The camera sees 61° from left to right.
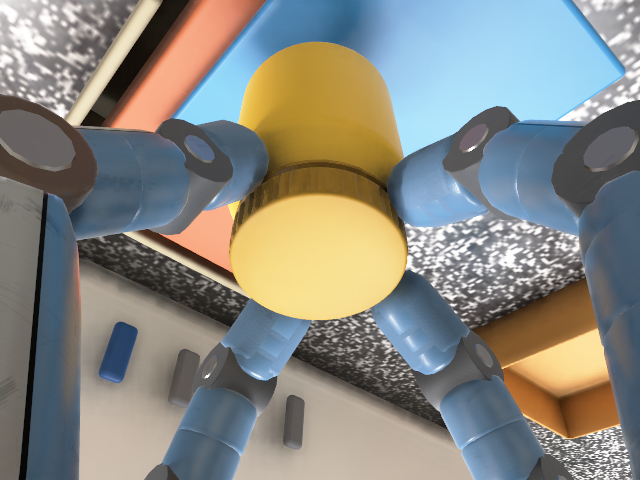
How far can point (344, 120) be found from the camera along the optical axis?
6.20 inches

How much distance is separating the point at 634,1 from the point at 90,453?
0.467 m

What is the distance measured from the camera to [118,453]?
1.348 feet

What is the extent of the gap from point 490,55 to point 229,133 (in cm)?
15.0

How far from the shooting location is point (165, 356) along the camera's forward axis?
1.573 feet

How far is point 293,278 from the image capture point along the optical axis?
158 millimetres

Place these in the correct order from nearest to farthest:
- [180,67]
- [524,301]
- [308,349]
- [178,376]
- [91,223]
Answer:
[91,223]
[180,67]
[178,376]
[524,301]
[308,349]

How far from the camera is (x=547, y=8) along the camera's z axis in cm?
22.0

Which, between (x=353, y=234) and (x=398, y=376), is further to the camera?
(x=398, y=376)

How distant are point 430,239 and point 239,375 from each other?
0.330 meters

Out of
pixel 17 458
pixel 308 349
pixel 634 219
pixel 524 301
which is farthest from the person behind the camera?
pixel 308 349

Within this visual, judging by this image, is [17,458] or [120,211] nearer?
[17,458]

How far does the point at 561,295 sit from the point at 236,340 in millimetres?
423

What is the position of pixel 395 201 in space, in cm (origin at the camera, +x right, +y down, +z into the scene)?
(2.1, -1.1, 14.8)

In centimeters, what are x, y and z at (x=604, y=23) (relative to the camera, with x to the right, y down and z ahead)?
(17.1, -13.0, 32.3)

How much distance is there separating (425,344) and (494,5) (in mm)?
146

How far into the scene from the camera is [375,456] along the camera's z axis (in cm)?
59.5

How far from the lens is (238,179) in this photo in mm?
135

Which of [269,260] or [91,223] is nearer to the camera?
[91,223]

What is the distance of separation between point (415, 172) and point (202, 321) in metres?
0.428

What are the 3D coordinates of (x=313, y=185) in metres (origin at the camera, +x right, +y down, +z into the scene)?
(-0.002, -0.014, 0.140)

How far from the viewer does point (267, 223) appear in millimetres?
143

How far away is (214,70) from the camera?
24.8cm
